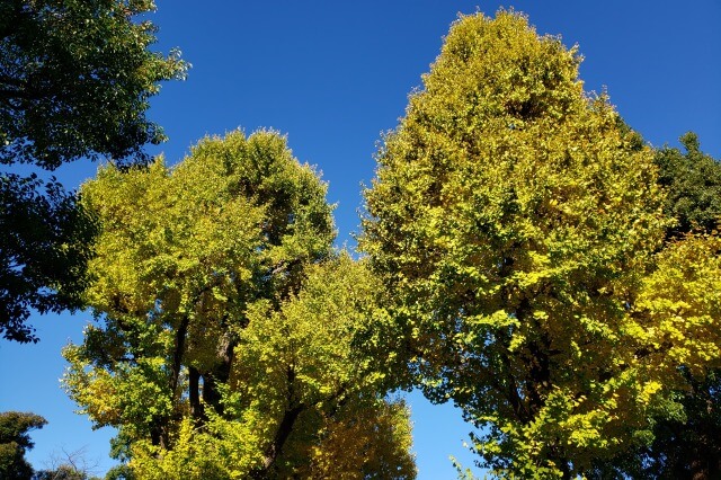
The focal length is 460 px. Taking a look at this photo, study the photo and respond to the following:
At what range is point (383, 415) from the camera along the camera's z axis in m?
29.2

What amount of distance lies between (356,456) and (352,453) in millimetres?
534

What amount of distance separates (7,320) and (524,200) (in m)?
13.8

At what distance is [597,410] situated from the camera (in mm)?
11898

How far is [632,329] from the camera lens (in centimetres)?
1214

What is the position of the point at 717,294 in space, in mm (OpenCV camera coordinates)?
(11460, 1756, 14844)

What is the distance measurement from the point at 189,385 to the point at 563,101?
21273 millimetres

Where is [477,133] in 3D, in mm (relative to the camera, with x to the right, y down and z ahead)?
(3911, -3571, 15492)

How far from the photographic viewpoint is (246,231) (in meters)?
23.5

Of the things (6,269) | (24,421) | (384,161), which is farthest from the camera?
(24,421)

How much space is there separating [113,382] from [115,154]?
10174 millimetres

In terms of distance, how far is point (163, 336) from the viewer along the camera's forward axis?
19.6 m

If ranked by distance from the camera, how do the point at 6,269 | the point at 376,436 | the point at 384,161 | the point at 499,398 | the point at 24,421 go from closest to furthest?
the point at 6,269 < the point at 499,398 < the point at 384,161 < the point at 376,436 < the point at 24,421

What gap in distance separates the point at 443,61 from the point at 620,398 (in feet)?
47.0

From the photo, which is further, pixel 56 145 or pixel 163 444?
pixel 163 444

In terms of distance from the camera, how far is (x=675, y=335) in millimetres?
13734

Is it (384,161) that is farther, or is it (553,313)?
(384,161)

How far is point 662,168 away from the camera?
30.2 metres

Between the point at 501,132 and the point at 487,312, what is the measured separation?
5986 millimetres

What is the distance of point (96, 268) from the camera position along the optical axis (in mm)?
20438

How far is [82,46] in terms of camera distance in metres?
11.0

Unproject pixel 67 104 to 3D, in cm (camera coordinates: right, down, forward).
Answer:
(-749, -347, 1179)

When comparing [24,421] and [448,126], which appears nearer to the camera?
[448,126]
